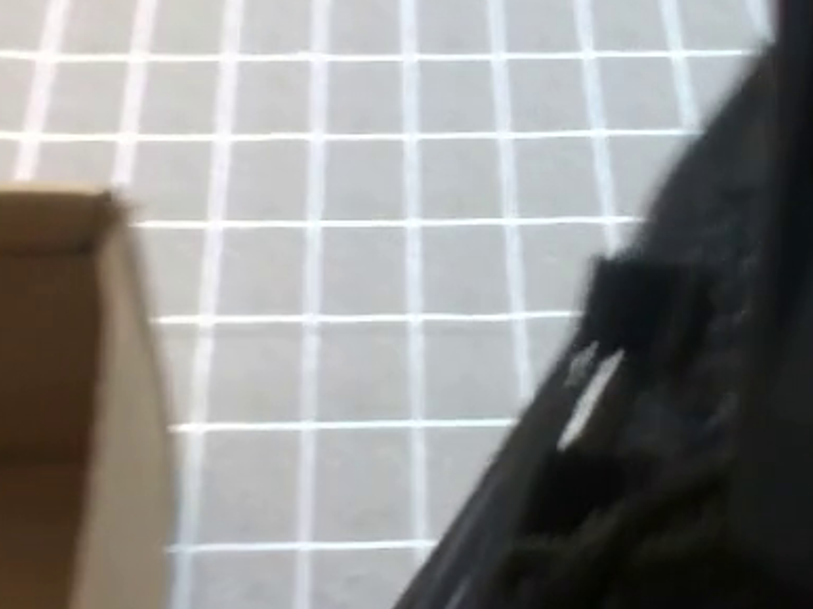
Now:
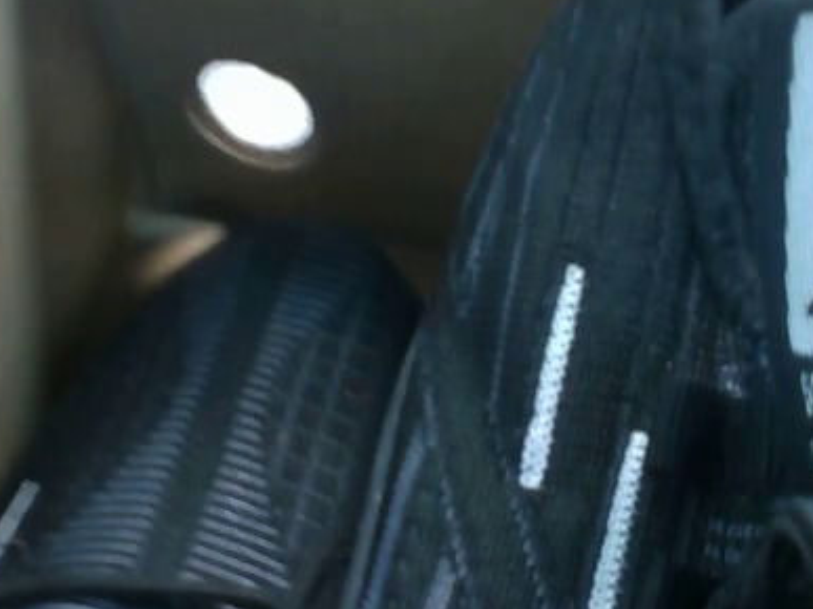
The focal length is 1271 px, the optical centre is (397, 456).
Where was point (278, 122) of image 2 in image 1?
out of view
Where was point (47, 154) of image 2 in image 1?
out of view
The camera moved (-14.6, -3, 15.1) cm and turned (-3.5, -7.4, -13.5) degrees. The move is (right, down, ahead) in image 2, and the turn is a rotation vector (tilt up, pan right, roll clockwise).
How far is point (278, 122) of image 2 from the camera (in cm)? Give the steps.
In image 1: out of view, so can't triangulate
Depth by eye ≈ 26.5 cm
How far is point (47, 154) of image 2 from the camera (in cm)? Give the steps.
In image 1: out of view, so can't triangulate
Depth by eye ≈ 27.0 cm
